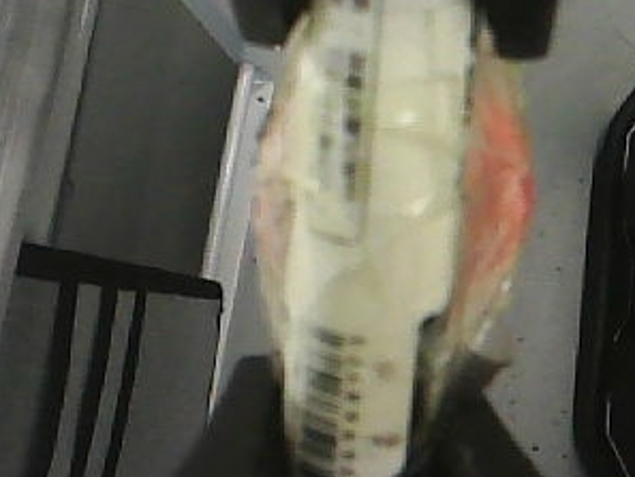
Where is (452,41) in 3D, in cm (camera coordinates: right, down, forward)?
(1.1, -1.6, 8.5)

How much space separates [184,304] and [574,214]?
0.596m

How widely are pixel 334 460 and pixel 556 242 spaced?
0.986m

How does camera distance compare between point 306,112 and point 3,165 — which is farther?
point 3,165

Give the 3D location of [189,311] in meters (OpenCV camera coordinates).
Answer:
(-0.068, 0.038, 0.567)

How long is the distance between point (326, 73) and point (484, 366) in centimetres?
4.4

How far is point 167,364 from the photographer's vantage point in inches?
21.42

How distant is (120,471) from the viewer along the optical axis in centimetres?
49.5

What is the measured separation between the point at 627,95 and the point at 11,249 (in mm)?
906

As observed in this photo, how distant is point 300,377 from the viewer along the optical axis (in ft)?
0.320

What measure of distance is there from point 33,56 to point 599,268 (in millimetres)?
784

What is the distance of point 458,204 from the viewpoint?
93mm

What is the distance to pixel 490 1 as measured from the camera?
8.5 cm

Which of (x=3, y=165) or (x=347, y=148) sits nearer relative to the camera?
(x=347, y=148)

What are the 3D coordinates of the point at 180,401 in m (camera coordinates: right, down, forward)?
(-0.073, 0.086, 0.577)

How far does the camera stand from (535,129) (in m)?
1.071

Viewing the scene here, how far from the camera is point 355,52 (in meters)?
0.085

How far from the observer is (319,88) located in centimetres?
8.8

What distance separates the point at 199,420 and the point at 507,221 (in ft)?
1.757

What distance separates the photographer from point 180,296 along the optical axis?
1.806 feet
